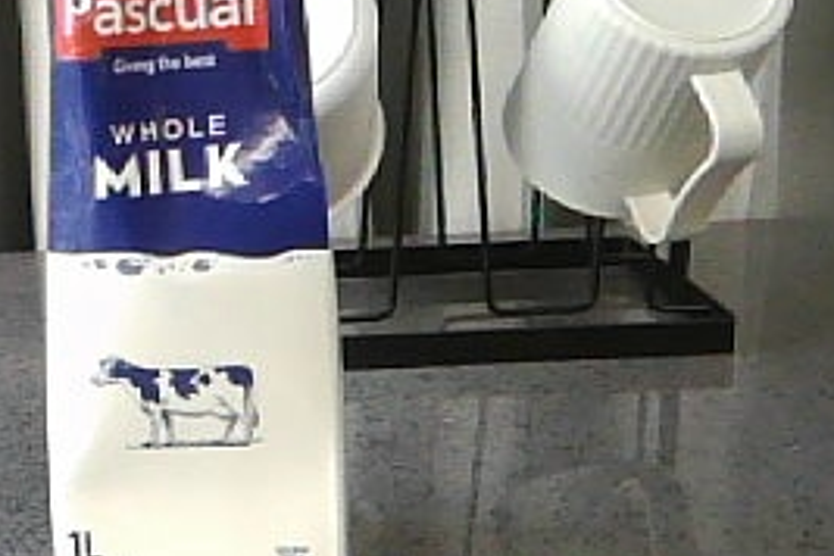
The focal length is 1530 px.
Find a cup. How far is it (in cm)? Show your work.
Location: (632, 117)
Edges: (547, 12), (758, 108)
Apparent span = sqrt((758 - 547)^2 + (108 - 12)^2) = 232 px
Actual span: about 8.1 cm
Distance = focal length * actual span / apparent span = 1530 * 8.1 / 232 = 53.4 cm
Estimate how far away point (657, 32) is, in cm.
52.0
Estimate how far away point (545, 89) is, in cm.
56.8
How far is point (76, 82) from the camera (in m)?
0.337
